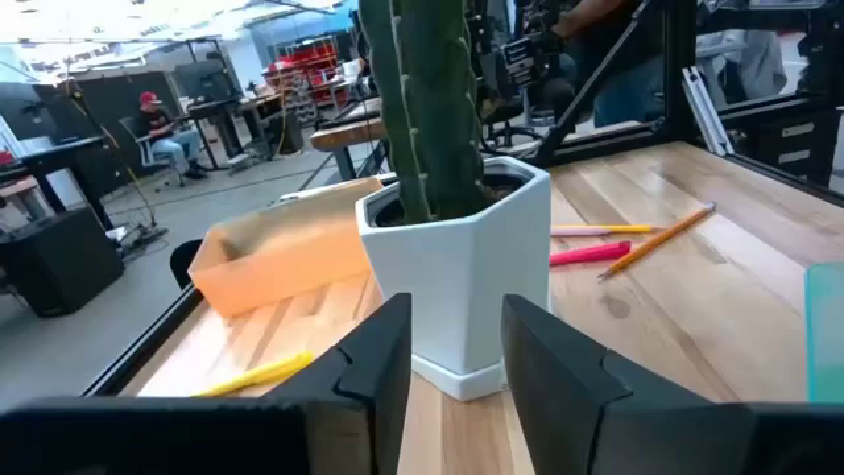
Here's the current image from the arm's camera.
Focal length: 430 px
For a straight-on approach to the yellow pen at pixel (x=256, y=375), shift the end effector 16.1 centimeters to the left and 18.6 centimeters down.
